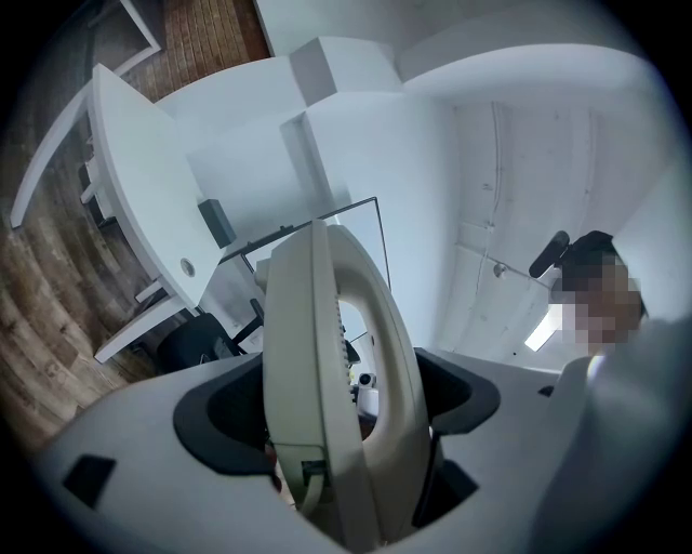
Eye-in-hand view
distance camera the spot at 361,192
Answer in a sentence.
From the lens, the spot at 361,192 is about 1.103 m away.
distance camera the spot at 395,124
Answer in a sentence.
From the lens, the spot at 395,124 is about 0.968 m away.
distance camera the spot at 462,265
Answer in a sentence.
From the lens, the spot at 462,265 is about 2.048 m away.
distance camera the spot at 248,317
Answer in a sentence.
From the lens, the spot at 248,317 is about 1.292 m away.
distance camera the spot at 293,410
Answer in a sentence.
From the lens, the spot at 293,410 is about 0.067 m away.
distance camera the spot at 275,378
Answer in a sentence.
From the lens, the spot at 275,378 is about 0.076 m away.
